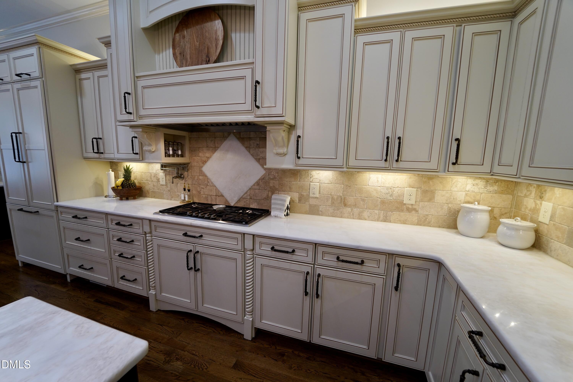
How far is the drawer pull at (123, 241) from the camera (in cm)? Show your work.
Opposite edges: (116, 239), (133, 241)
Real size ≈ 16.3 cm
Apparent size = √((133 - 116)² + (241 - 239)²) = 17 px
Focal length ≈ 220 px
Distance from the camera = focal length · real size / apparent size = 220 · 16.3 / 17 = 210.9 cm
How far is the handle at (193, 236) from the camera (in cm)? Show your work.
Opposite edges: (182, 234), (202, 237)
Real size ≈ 16.9 cm
Apparent size = √((202 - 182)² + (237 - 234)²) = 20 px
Distance from the camera = focal length · real size / apparent size = 220 · 16.9 / 20 = 185.9 cm
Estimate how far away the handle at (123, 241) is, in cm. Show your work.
Opposite edges: (116, 239), (133, 241)
Real size ≈ 16.4 cm
Apparent size = √((133 - 116)² + (241 - 239)²) = 17 px
Distance from the camera = focal length · real size / apparent size = 220 · 16.4 / 17 = 212.2 cm
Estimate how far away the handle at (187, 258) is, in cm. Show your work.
Opposite edges: (188, 249), (190, 270)
Real size ≈ 16.9 cm
Apparent size = √((190 - 188)² + (270 - 249)²) = 21 px
Distance from the camera = focal length · real size / apparent size = 220 · 16.9 / 21 = 177.0 cm
